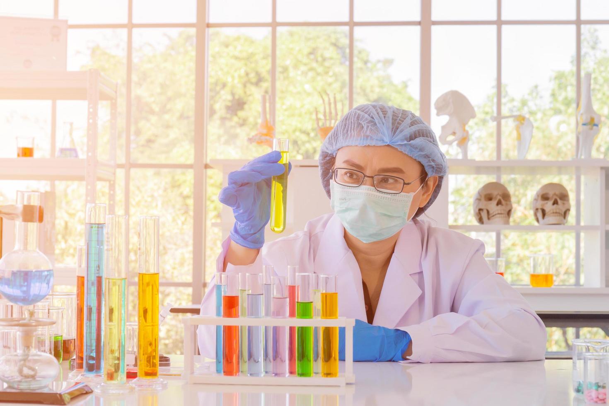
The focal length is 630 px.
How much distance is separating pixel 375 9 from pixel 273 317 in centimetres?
297

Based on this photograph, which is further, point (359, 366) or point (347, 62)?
point (347, 62)

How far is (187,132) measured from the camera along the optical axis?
3.74 metres

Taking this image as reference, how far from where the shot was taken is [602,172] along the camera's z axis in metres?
3.13

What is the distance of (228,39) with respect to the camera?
3732 millimetres

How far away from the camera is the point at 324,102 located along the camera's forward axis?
3.10 m

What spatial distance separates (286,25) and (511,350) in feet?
8.98

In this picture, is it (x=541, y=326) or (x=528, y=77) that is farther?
(x=528, y=77)

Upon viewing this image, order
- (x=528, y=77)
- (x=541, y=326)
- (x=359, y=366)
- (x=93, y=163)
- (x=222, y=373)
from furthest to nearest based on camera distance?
(x=528, y=77), (x=93, y=163), (x=541, y=326), (x=359, y=366), (x=222, y=373)

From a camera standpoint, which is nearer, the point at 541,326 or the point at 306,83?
the point at 541,326

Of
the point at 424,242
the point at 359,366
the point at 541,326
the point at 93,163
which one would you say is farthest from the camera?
the point at 93,163

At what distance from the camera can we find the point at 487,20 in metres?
3.65

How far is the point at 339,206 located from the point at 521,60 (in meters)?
2.34

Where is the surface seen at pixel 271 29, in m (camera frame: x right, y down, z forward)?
(-0.19, -1.02, 3.70)

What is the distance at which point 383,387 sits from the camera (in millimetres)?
1082

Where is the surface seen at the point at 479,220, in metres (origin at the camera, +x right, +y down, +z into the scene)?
(0.88, 0.09, 3.16)

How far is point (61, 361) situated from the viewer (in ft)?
4.12

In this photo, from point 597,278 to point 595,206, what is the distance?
0.35 meters

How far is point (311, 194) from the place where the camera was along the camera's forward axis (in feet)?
10.00

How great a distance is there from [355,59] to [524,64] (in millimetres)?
963

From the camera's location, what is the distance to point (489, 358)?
138 cm

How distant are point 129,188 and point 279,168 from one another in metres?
2.60

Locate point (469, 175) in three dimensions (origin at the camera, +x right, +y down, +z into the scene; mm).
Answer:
(934, -159, 3580)
